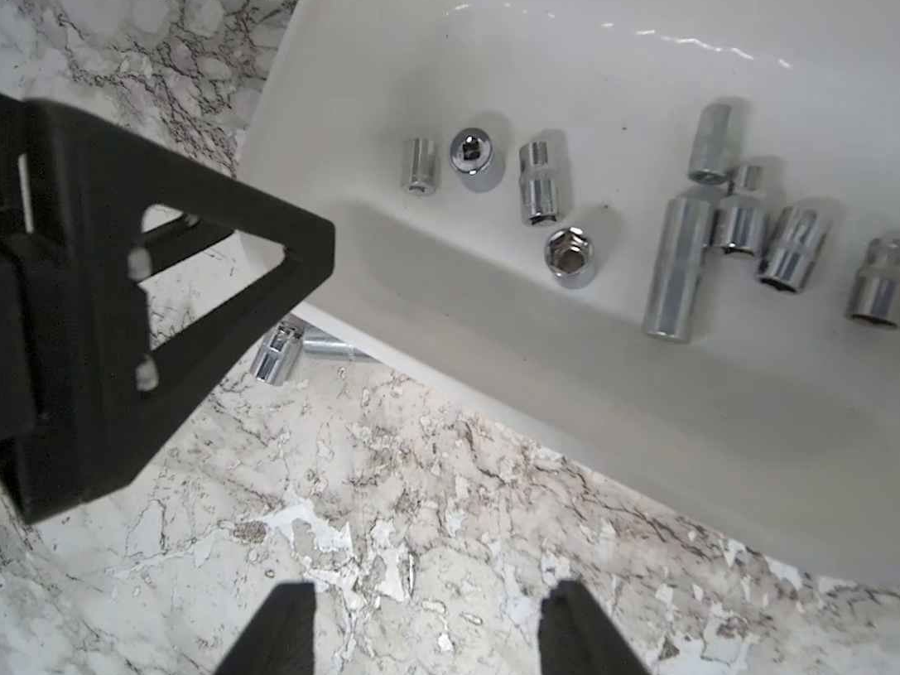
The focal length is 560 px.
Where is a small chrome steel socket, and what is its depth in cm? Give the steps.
Location: (886, 277)
Endpoints: (873, 325), (897, 237)
Span in pixels = √((897 - 873)² + (325 - 237)²) = 91 px
Physical span ≈ 2.8 cm
Distance from the camera = focal length × physical span / span in pixels = 560 × 2.8 / 91 = 17.2 cm
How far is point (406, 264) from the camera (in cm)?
24.7
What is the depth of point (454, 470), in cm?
23.1
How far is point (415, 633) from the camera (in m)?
0.228
